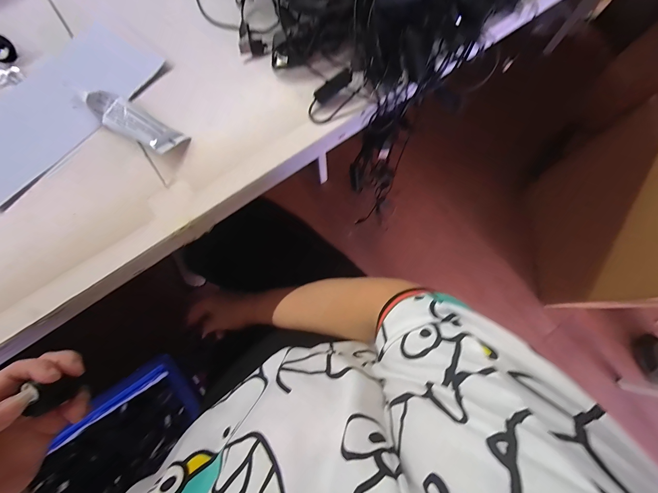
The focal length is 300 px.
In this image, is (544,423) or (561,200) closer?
(544,423)

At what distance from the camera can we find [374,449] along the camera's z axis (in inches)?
6.25

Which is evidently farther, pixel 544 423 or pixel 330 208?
pixel 330 208

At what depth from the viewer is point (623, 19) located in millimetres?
1153

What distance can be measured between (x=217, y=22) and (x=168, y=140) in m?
0.170

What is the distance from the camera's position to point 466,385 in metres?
0.164

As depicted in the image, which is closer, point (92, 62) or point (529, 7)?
point (529, 7)

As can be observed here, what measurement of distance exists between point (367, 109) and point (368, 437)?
0.994 feet

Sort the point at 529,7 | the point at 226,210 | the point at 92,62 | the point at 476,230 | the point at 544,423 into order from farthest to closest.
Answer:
the point at 476,230, the point at 92,62, the point at 529,7, the point at 226,210, the point at 544,423

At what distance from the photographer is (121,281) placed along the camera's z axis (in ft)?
1.017

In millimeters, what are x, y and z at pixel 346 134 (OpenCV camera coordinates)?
(20, -128, 339)

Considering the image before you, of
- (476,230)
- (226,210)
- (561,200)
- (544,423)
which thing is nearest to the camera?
(544,423)

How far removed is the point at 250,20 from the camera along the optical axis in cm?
34.8

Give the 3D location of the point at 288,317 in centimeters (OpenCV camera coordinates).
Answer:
(-5.1, 9.0, 37.4)

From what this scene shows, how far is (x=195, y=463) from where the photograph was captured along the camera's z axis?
23.5cm

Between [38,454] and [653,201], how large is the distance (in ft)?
3.553

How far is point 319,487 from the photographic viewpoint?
0.163 m

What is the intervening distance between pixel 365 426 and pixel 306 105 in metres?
0.301

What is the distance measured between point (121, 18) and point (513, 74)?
4.572 ft

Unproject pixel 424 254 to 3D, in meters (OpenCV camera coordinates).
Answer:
(0.359, 0.029, 1.118)

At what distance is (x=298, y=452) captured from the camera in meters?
0.187

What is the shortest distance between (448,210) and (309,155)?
88.2cm

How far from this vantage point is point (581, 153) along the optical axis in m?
0.887
